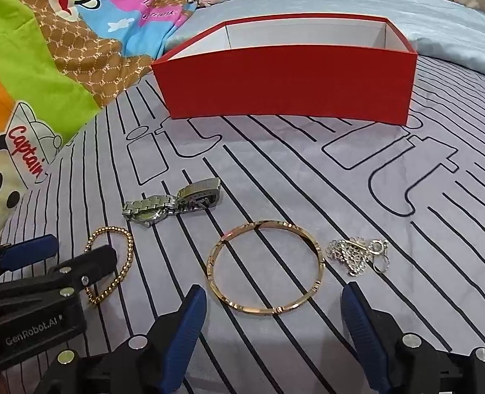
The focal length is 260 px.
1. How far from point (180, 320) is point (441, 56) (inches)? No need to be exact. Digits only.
18
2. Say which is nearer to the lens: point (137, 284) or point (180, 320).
point (180, 320)
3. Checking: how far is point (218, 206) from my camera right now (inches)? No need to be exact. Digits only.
7
